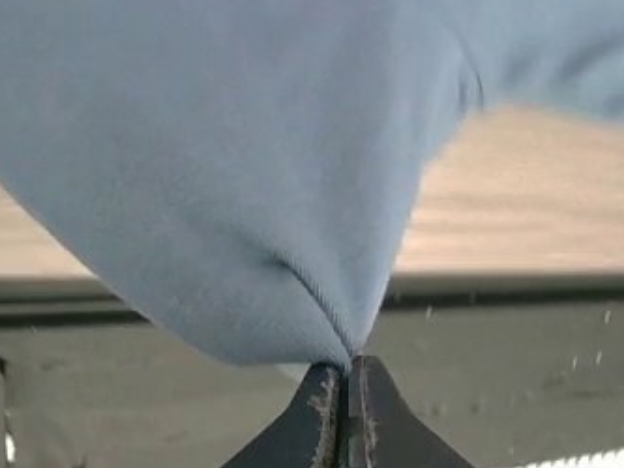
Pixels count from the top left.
depth reading for pixel 143,118 ... 30 cm.
camera distance difference pixel 516,120 vs pixel 81,221 ... 5 cm.
sensor-to-pixel 133,58 distance ... 29 cm.
pixel 205,399 depth ... 33 cm.
depth to pixel 64,210 ... 29 cm.
